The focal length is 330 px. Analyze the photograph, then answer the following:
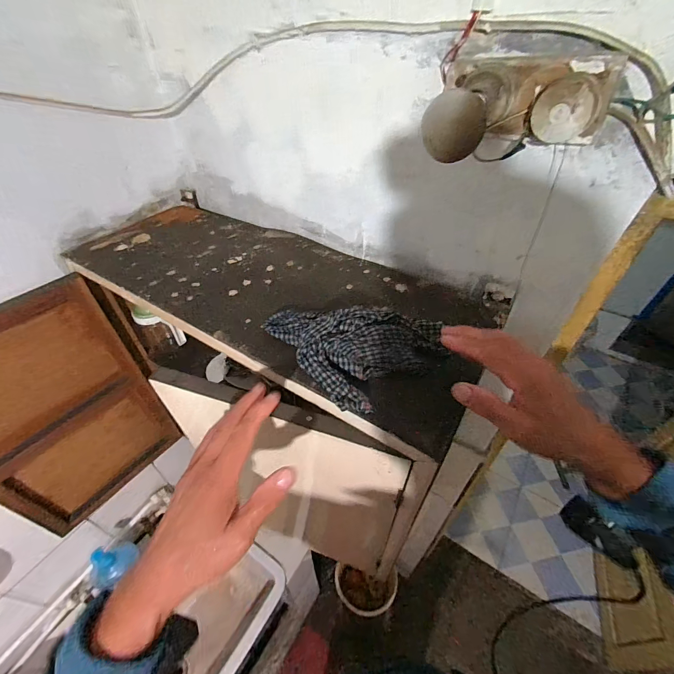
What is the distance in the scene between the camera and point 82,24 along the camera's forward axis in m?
0.558

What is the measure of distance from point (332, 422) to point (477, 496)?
5.966 feet

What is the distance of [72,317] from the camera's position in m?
0.686

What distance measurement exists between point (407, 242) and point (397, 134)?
0.528 feet

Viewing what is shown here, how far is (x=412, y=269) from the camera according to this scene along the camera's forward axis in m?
0.576

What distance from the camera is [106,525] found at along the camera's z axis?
1043mm

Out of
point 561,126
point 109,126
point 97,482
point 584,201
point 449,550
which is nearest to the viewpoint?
point 561,126

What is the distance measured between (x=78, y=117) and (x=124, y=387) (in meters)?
0.587

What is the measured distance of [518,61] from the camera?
33.8 cm

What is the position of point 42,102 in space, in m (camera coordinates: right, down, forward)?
(-0.506, -0.403, 0.569)

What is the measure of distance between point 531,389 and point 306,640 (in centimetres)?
168.6

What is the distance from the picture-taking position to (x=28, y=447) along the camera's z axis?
2.369 ft

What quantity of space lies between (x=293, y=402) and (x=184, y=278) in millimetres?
323

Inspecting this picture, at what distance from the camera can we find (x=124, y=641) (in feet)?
0.804

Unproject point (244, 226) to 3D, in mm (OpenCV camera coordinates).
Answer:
(-202, -242, 723)

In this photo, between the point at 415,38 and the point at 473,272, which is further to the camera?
the point at 473,272

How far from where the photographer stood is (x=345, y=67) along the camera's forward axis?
0.455 meters

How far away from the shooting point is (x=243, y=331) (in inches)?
18.88

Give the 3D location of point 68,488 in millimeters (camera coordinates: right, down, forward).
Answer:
(-683, 385, 842)

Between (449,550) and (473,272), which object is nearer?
(473,272)

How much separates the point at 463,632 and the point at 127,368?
1775 millimetres

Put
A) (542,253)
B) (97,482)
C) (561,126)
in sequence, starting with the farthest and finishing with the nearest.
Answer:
(97,482) > (542,253) > (561,126)
